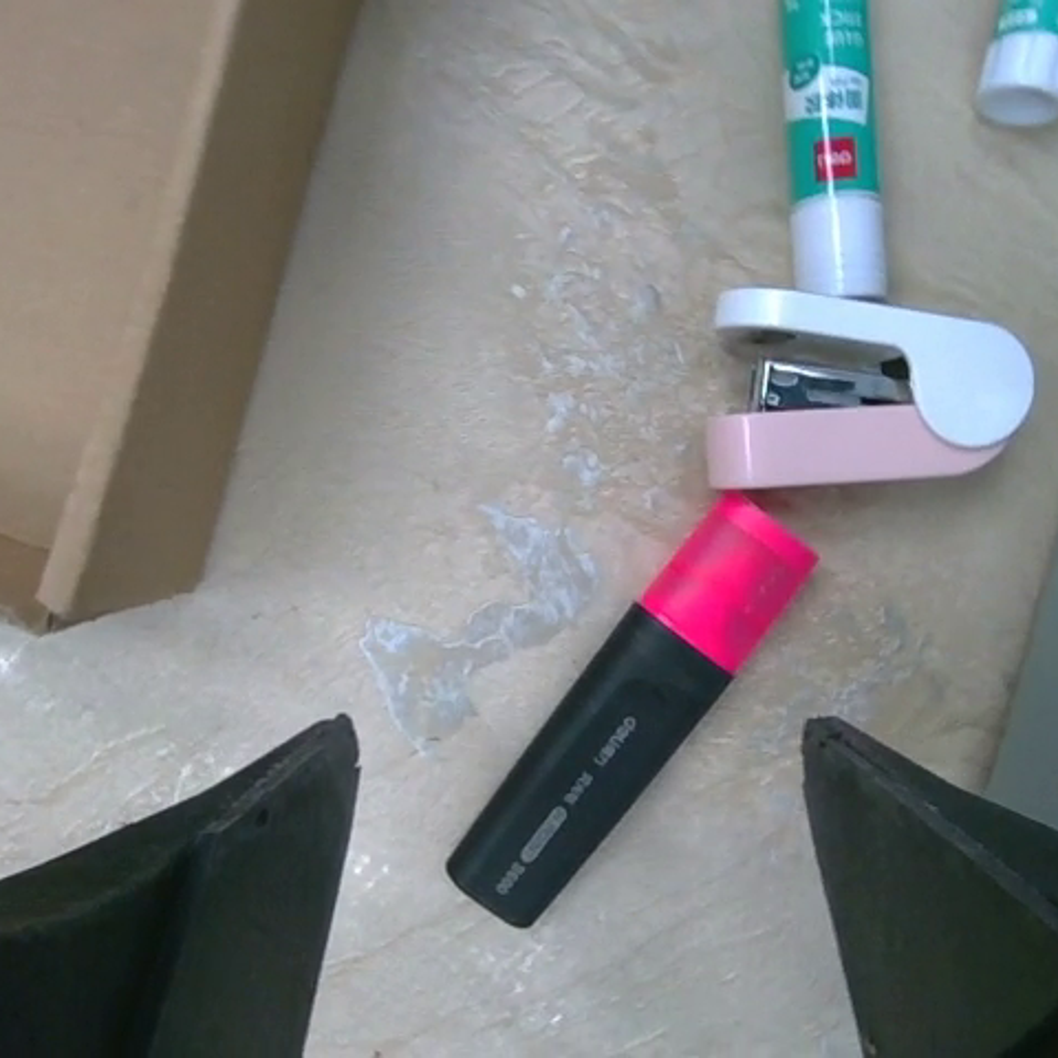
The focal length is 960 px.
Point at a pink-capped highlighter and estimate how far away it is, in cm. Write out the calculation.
Pixel: (633, 706)
Endpoints: (482, 904), (775, 521)
Apparent size = √((775 − 482)² + (904 − 521)²) = 482 px
True size ≈ 10.4 cm
Depth = focal length × true size / apparent size = 960 × 10.4 / 482 = 20.7 cm
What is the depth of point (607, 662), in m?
0.208
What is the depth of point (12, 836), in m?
0.209
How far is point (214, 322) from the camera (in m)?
0.175
